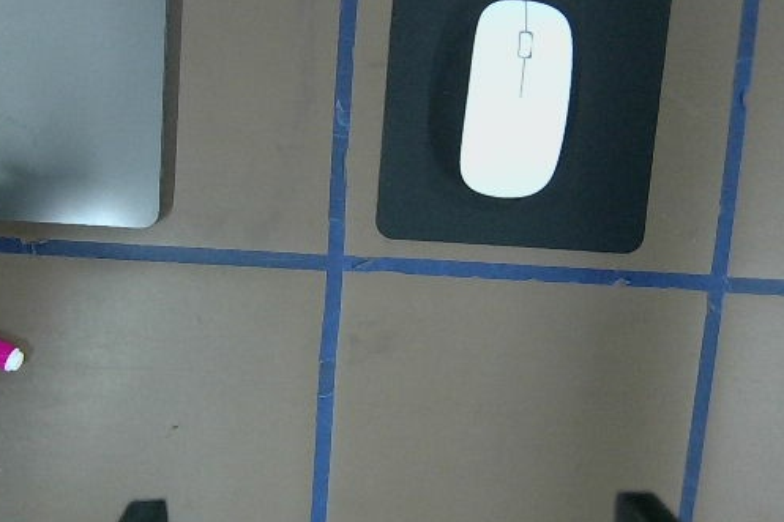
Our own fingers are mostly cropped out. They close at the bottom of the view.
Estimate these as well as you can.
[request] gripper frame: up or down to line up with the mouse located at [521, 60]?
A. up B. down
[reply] A. up
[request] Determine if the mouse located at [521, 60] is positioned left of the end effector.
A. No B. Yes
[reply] A. No
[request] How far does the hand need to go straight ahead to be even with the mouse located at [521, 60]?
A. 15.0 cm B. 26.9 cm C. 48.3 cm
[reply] B. 26.9 cm
